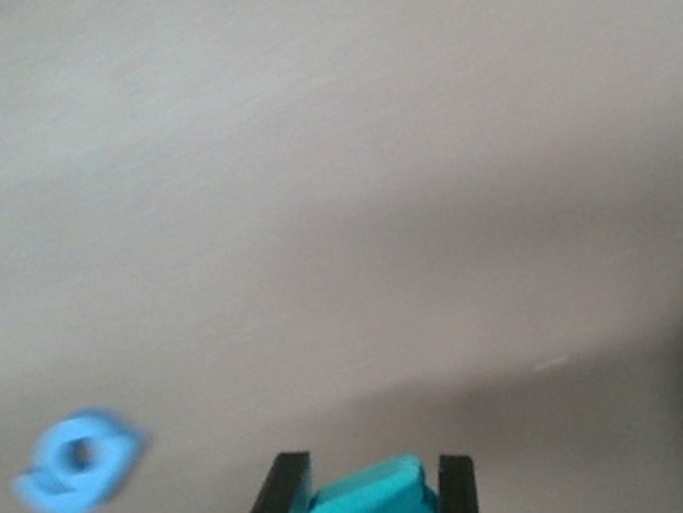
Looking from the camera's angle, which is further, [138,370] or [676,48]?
[138,370]

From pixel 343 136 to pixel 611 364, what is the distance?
0.107 m

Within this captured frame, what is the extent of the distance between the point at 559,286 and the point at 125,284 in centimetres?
13.2

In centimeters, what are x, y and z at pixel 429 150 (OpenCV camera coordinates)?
(2.6, -3.2, 21.8)

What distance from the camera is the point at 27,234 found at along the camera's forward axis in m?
0.235

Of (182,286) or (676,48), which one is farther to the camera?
(182,286)

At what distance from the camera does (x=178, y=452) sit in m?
0.240

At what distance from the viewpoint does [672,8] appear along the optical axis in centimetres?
20.4

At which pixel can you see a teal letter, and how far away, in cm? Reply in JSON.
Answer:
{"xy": [370, 502], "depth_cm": 15.2}

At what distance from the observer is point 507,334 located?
223 millimetres

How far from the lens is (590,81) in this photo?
0.210m

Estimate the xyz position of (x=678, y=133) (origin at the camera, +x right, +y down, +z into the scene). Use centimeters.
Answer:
(10.0, -3.7, 20.8)

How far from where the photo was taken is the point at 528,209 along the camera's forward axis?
0.217 metres

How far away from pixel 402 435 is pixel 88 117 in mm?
135

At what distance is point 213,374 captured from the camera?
23.5 centimetres

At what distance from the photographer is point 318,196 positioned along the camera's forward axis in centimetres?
22.4

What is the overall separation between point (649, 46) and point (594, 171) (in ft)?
0.130
